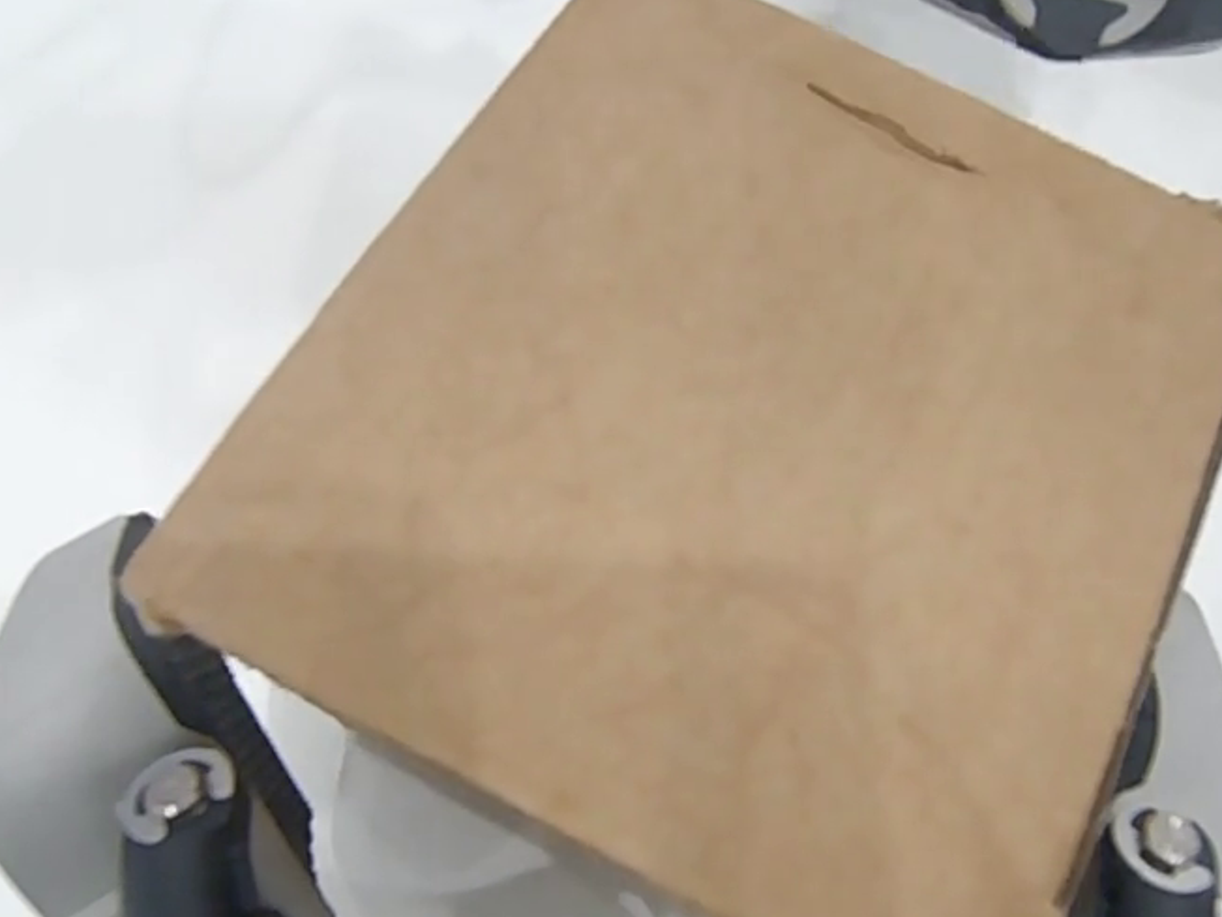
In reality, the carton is nine centimetres wide.
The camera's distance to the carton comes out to eight centimetres.
